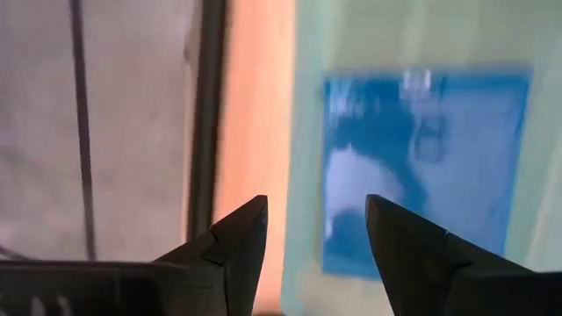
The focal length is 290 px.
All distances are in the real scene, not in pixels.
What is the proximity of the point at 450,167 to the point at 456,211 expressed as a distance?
3.7 centimetres

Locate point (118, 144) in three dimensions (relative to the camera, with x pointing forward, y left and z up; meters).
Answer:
(1.447, 0.844, 0.086)

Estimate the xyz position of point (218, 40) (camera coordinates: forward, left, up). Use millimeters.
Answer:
(256, 59, 109)

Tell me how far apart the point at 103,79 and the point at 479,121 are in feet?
5.36

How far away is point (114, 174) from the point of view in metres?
1.49

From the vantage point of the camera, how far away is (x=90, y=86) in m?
1.44

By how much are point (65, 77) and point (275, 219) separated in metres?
1.73

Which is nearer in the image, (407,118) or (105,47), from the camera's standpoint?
(407,118)

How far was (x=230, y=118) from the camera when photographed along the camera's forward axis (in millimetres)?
273

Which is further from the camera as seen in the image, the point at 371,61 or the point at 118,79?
the point at 118,79

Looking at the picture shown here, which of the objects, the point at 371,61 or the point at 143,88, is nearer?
the point at 371,61

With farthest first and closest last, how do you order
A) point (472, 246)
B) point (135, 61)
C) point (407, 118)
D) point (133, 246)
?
point (133, 246), point (135, 61), point (407, 118), point (472, 246)

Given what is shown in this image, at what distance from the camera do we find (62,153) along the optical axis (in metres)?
1.58

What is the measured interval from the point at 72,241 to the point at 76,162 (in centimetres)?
50.4

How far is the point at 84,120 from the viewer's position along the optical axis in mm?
1488

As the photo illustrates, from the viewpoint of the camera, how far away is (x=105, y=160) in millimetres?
1492

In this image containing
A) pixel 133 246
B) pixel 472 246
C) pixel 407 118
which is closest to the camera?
pixel 472 246

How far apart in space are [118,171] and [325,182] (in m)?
1.52

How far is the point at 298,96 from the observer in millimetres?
252

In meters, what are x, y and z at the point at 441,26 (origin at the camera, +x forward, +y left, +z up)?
(0.211, -0.118, 0.101)

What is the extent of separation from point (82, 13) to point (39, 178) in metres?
1.00

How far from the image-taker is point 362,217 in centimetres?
25.5

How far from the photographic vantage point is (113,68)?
1375 millimetres
